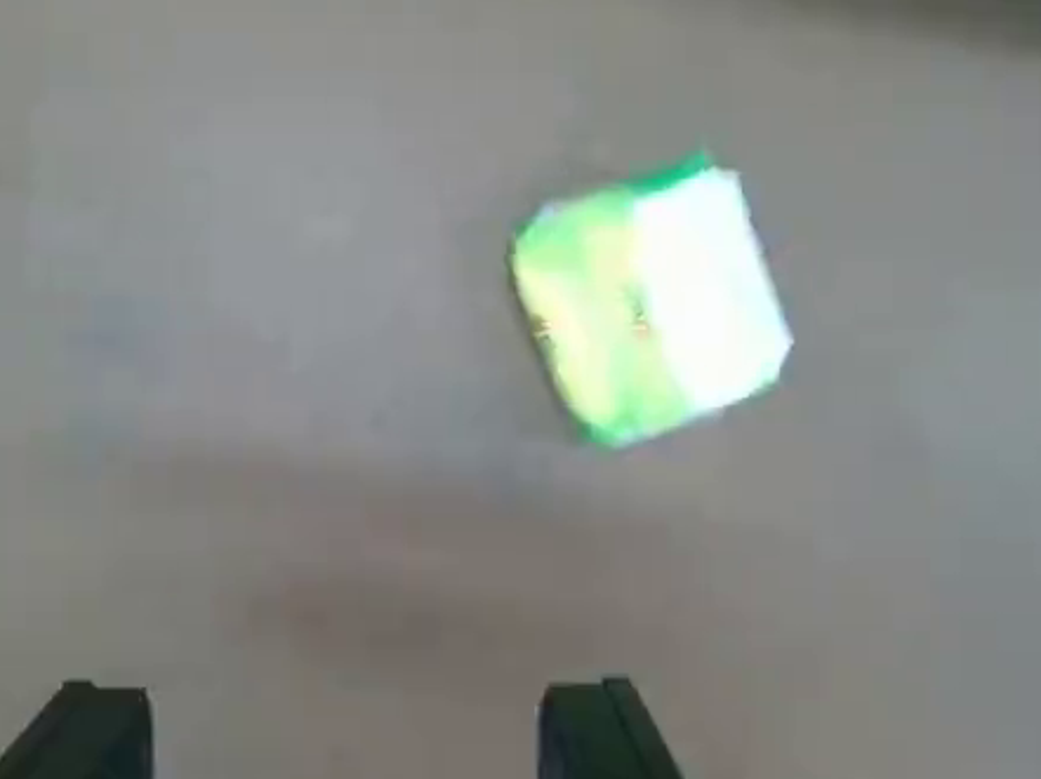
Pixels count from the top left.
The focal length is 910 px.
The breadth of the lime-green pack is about 12.9 centimeters.
